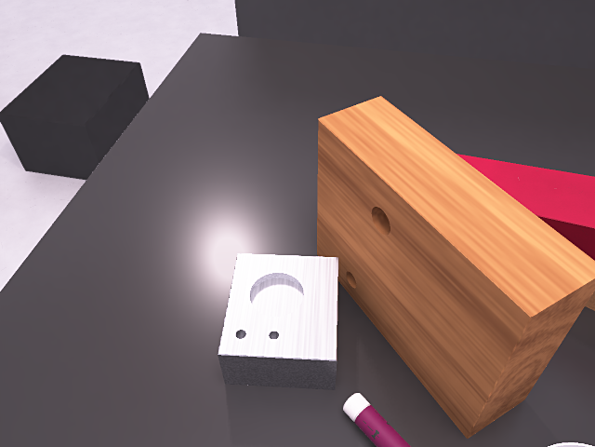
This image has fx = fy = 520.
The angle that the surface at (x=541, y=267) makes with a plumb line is 90°.
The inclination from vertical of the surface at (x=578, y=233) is 0°.
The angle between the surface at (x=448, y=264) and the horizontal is 90°.
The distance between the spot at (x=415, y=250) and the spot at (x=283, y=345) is 9 centimeters.
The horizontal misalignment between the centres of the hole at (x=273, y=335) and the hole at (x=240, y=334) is 2 centimeters.
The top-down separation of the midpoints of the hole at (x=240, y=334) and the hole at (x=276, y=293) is 3 centimeters.
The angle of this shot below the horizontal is 46°.
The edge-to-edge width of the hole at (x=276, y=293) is 3 centimeters.
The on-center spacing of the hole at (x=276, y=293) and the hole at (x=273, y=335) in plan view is 3 centimeters.
